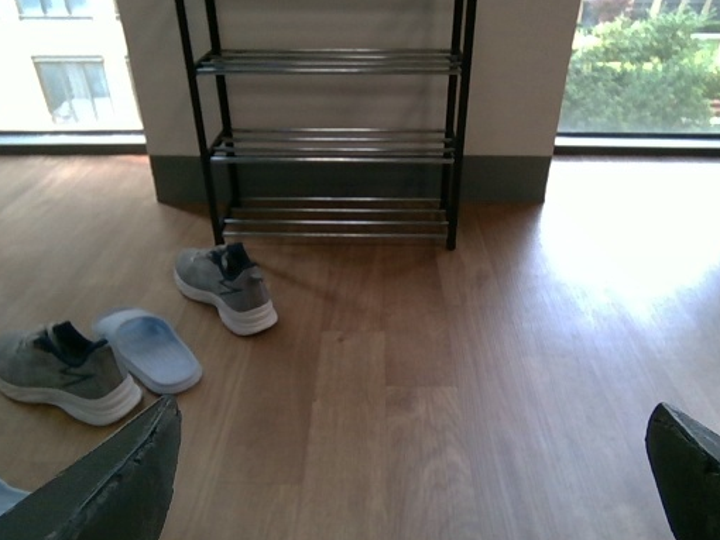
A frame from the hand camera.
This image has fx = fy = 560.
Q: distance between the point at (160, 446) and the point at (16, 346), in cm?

83.2 cm

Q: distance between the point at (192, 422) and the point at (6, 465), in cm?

23.4 cm

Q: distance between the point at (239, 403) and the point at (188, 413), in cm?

7.1 cm

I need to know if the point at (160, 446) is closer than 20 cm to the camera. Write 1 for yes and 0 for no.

1

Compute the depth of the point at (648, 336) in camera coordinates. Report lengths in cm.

91.7 cm

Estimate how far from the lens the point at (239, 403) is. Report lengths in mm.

796 mm

